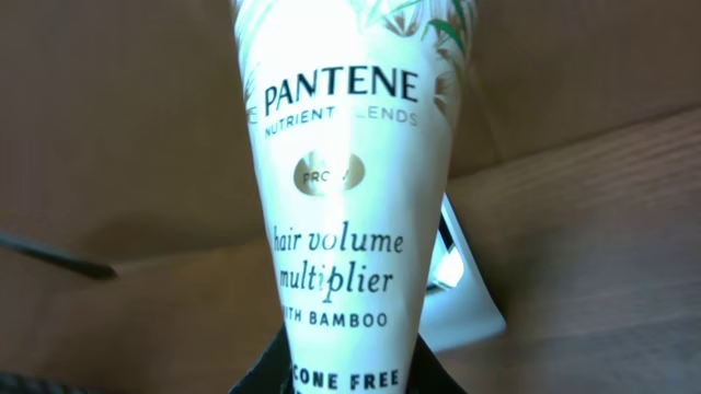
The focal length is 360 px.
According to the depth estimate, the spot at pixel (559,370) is 23.8 cm from the camera.
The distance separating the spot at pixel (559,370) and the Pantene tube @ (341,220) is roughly 26.0 cm.
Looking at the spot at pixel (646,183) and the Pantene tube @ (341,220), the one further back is the spot at pixel (646,183).
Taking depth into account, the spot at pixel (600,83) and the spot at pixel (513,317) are 18.7 cm apart.
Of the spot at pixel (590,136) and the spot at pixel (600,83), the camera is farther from the spot at pixel (590,136).
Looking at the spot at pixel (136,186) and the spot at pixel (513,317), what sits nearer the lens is the spot at pixel (513,317).
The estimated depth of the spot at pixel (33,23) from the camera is 22.8 cm.
